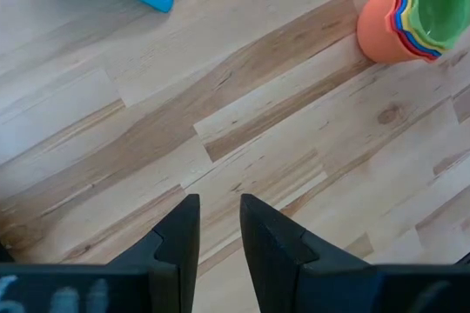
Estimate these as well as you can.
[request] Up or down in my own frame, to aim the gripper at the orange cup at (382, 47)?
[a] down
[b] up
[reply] [b]
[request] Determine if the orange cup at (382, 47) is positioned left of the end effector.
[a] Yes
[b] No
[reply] [b]
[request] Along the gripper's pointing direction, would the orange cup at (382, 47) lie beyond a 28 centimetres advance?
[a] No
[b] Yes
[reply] [a]
